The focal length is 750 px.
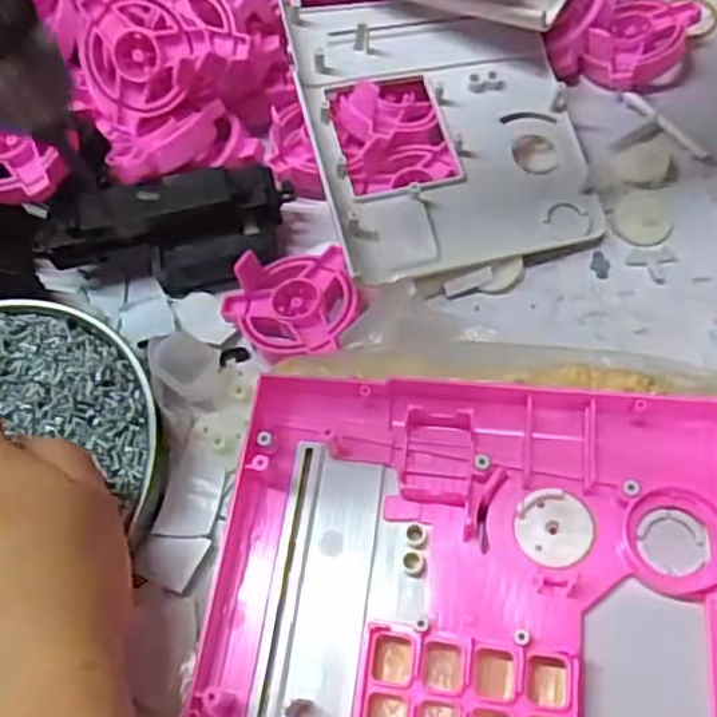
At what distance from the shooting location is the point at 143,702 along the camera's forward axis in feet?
0.784

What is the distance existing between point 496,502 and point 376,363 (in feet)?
0.203

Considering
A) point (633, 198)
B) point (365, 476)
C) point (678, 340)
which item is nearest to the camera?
point (365, 476)

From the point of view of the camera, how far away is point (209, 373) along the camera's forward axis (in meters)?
0.304

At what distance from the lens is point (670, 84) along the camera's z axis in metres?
0.350

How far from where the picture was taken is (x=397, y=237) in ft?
0.991

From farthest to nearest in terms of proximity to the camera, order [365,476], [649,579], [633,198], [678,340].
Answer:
1. [633,198]
2. [678,340]
3. [365,476]
4. [649,579]

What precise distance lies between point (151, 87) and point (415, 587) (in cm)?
23.1

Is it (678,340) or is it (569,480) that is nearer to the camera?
(569,480)

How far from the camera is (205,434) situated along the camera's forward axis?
11.32 inches

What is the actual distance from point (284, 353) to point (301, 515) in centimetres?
7.0

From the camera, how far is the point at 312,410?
0.252m

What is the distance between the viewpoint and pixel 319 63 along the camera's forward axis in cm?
32.8

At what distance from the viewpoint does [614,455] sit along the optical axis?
23.6cm

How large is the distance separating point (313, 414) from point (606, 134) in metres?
0.198

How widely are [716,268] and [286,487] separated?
19.2 centimetres

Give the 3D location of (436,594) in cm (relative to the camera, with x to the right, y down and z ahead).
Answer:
(2.4, 7.1, 22.7)

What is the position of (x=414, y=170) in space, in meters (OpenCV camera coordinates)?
(0.024, -0.080, 0.321)

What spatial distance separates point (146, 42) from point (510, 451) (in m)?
0.223

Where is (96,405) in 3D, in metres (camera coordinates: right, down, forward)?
(-0.101, 0.018, 0.290)

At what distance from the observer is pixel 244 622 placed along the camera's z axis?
8.97 inches

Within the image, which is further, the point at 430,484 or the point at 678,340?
the point at 678,340

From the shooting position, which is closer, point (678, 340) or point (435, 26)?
point (678, 340)
